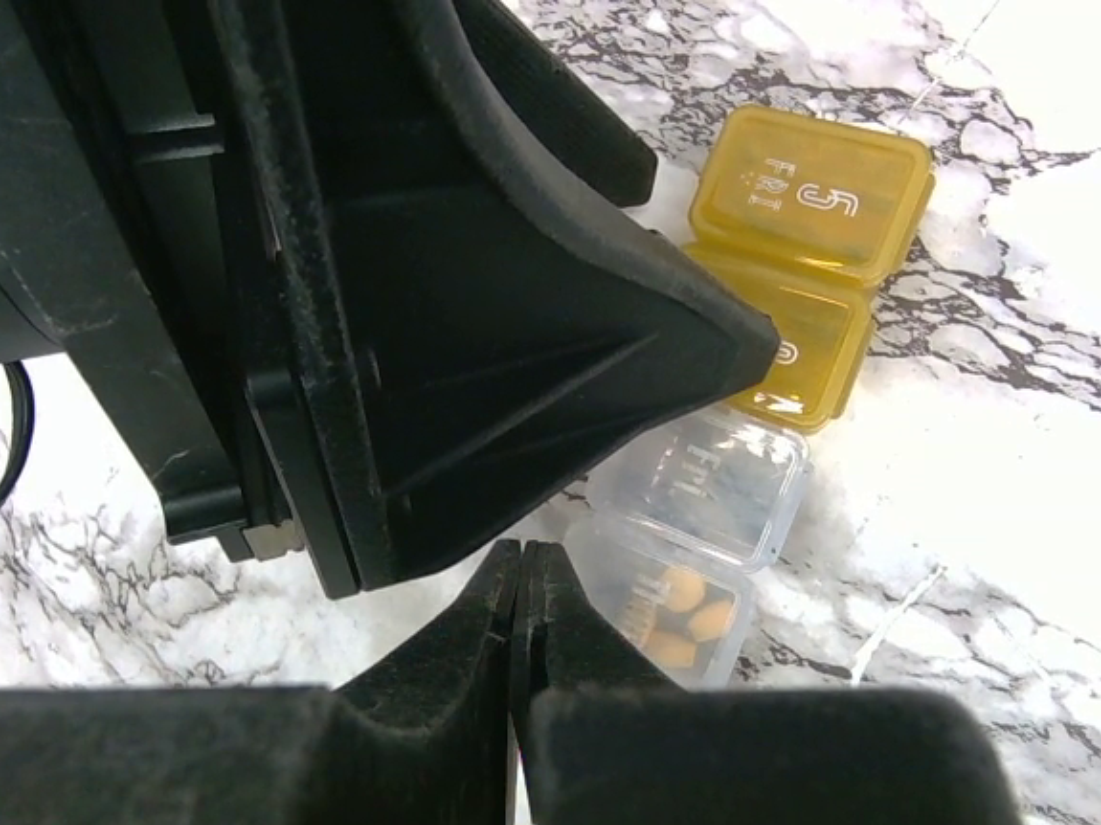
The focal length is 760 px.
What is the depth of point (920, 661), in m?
0.15
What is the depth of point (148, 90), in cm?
6.3
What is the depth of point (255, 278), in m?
0.07
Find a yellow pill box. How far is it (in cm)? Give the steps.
Position in the image: (810, 196)
Endpoints: (704, 172), (918, 221)
Size in pixels = √((918 − 704)² + (221 − 172)²) = 220 px
Real size ≈ 4.1 cm
Depth = focal length × real size / size in pixels = 760 × 4.1 / 220 = 14.2 cm
